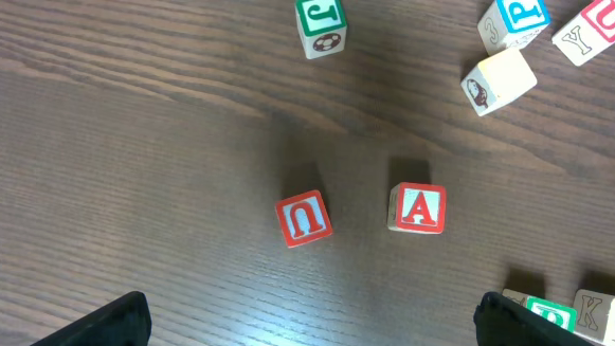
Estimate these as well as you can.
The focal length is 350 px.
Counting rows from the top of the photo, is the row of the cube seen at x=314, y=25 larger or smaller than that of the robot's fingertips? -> smaller
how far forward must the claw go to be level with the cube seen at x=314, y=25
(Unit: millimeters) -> 190 mm
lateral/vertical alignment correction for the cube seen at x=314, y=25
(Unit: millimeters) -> right: 4 mm, up: 70 mm
